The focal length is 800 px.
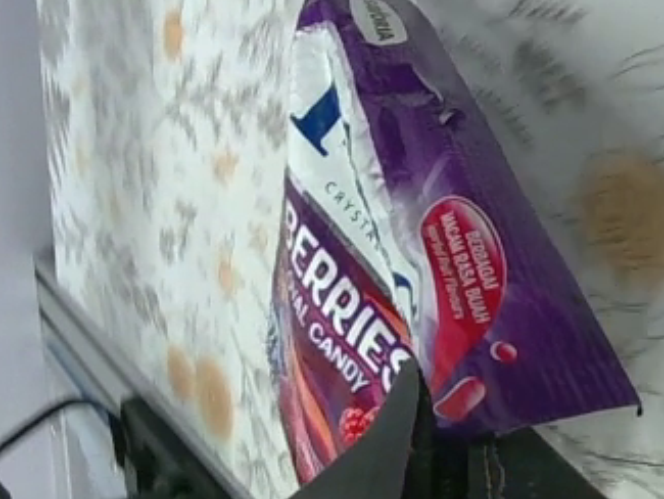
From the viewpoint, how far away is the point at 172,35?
1.190ft

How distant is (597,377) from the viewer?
11.9 cm

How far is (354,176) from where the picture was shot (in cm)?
15.6

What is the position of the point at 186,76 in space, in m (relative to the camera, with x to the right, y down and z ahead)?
(-0.060, -0.073, 0.356)

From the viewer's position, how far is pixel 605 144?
0.559 ft

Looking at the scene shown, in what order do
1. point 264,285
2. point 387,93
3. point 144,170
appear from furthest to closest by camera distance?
point 144,170 > point 264,285 > point 387,93

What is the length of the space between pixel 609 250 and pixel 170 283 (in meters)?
0.27

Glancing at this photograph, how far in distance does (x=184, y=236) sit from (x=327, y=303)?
0.760 ft

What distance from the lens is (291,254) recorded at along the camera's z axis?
0.561ft

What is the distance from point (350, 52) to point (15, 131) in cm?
49.2

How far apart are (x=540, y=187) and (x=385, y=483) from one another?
0.12 meters

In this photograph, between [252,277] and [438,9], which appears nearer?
[438,9]

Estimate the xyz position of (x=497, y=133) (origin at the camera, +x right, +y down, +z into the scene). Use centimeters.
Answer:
(4.2, -2.9, 19.9)

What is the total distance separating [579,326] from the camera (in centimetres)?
12.4

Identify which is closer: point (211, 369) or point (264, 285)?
point (264, 285)

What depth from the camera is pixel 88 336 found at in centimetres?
54.6

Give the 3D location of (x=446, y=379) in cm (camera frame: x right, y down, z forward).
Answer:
(1.7, 2.0, 12.0)

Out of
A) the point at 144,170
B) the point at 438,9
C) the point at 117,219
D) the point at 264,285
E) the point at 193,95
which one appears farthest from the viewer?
the point at 117,219

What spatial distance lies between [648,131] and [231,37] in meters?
0.19

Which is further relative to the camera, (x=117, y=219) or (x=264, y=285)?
(x=117, y=219)

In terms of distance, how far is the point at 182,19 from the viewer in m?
0.35

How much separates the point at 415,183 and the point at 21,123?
0.52 m

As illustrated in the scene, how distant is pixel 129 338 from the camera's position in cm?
47.5
